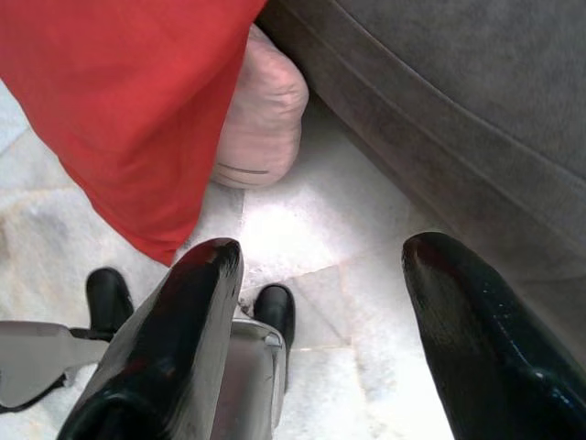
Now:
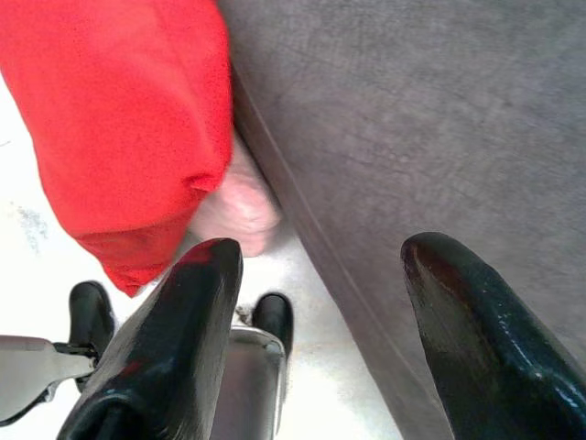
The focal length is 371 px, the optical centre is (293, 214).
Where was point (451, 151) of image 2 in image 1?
out of view
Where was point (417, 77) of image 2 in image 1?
out of view
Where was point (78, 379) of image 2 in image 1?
hidden
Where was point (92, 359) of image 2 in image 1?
hidden
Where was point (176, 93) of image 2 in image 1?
out of view
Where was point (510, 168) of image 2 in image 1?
out of view
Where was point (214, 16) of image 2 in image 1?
out of view
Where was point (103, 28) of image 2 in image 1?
out of view
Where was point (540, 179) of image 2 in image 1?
out of view
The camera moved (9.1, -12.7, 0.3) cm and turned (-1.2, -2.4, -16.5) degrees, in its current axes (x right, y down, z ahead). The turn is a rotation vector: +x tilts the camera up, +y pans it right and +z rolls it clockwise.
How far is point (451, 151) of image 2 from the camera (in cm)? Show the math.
In image 1: out of view, so can't triangulate
Depth by eye: about 21.4 cm
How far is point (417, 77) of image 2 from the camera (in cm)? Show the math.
In image 1: out of view, so can't triangulate
Depth by eye: about 21.9 cm
